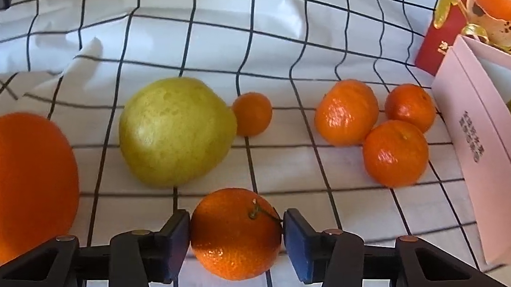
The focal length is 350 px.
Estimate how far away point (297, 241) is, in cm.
11.5
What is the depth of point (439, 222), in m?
0.200
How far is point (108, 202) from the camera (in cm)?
19.1
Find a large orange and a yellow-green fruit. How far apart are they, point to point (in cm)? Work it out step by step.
Large orange: pixel (234, 227), depth ~ 13.6 cm
Yellow-green fruit: pixel (177, 130), depth ~ 17.1 cm
Gap in the image plane ~ 4.9 cm
Depth gap = 17.1 - 13.6 = 3.5 cm
Total distance = sqrt(gap in the image plane**2 + depth gap**2) = sqrt(4.9**2 + 3.5**2) = 6.0 cm
